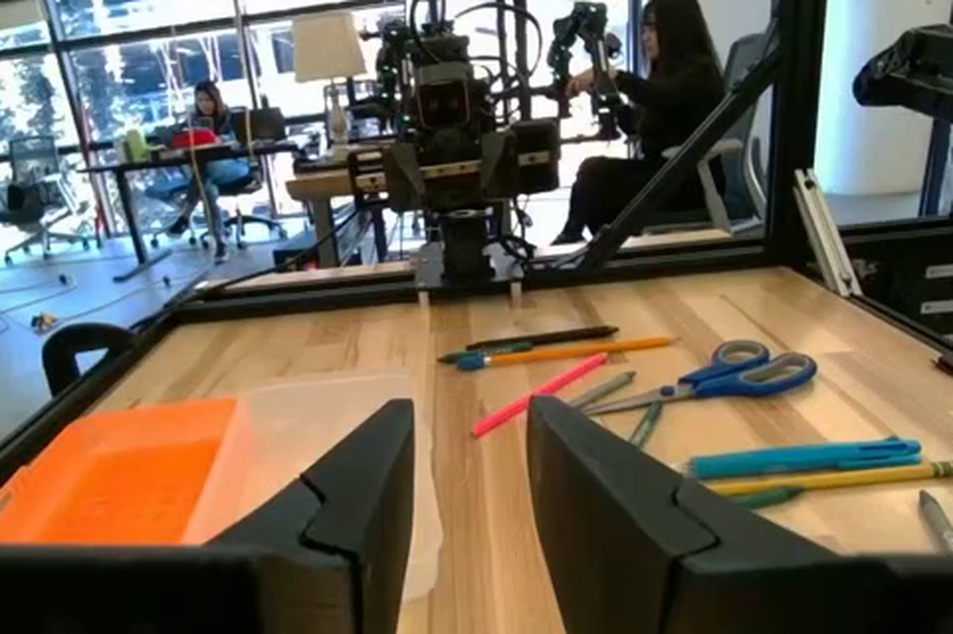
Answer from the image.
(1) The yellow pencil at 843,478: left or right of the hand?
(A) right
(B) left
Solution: (A) right
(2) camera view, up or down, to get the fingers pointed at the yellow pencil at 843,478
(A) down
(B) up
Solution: (A) down
